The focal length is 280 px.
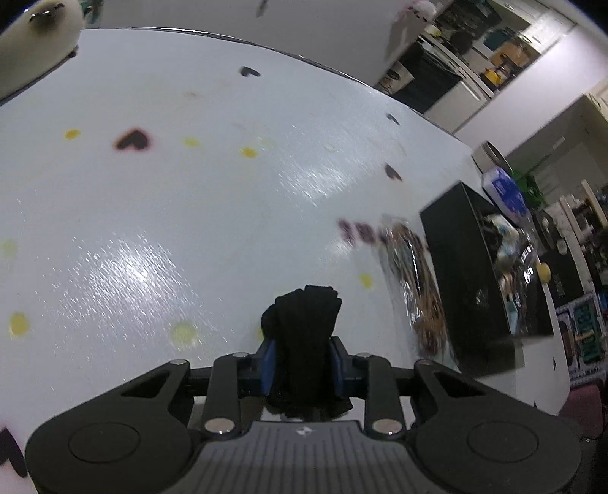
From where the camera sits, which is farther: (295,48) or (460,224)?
(295,48)

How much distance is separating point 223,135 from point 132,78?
0.446 feet

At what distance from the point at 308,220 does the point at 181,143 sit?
0.12 metres

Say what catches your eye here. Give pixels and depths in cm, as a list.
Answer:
- black cloth (304, 342): 14.1 cm
- counter (190, 190): 18.7 cm

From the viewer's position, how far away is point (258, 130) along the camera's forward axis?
0.25m

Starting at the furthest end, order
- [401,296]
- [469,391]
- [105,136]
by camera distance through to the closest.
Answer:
[401,296], [105,136], [469,391]

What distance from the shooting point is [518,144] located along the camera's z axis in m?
1.27

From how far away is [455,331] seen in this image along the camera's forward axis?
25.1 centimetres

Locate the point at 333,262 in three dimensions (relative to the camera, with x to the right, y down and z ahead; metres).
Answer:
(0.024, -0.012, 0.223)

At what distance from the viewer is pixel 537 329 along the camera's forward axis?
0.30 meters

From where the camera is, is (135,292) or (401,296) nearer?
(135,292)

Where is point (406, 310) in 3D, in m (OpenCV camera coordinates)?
(0.092, 0.030, 0.241)

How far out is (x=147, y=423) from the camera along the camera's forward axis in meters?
0.06

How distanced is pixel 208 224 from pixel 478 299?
0.799ft

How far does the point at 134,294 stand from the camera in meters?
0.14

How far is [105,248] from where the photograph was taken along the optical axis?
14.3cm

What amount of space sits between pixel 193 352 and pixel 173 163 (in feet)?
0.46

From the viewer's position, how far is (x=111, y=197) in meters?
0.16
